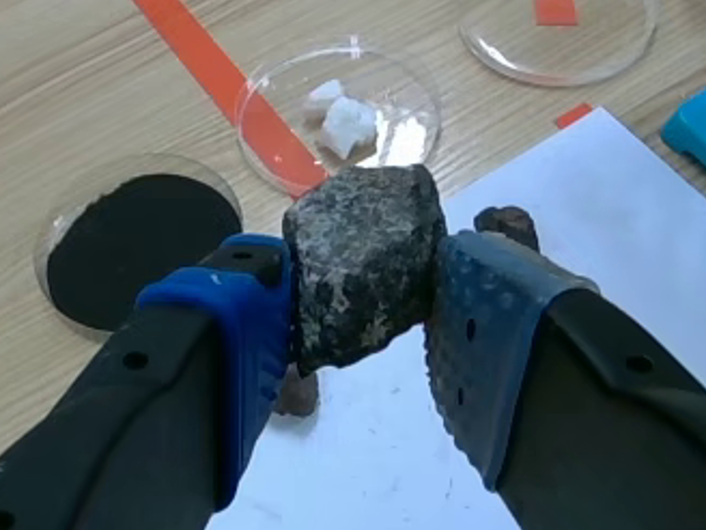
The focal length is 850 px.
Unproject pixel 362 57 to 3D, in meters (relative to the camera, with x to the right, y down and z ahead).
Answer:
(0.004, -0.096, 0.395)

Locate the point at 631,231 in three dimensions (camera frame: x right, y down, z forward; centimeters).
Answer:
(10.8, -1.3, 34.0)

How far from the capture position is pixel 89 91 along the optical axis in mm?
391

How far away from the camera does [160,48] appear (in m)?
0.40

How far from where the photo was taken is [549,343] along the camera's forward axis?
0.11 m

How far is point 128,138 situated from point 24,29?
99 millimetres

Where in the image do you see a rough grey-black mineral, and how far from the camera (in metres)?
(360, 263), 0.140 metres

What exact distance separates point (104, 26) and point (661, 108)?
0.26 m

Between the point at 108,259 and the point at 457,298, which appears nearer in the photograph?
the point at 457,298

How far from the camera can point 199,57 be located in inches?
15.76

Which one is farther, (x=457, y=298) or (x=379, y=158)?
(x=379, y=158)

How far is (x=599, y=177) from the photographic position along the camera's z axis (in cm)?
35.5

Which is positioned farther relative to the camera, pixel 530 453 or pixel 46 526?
pixel 530 453

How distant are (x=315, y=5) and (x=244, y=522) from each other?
254mm

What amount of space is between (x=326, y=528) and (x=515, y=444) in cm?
16.7

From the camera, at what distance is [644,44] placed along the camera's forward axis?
15.49 inches

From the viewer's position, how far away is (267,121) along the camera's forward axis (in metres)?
0.38

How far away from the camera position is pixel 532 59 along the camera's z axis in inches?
15.35
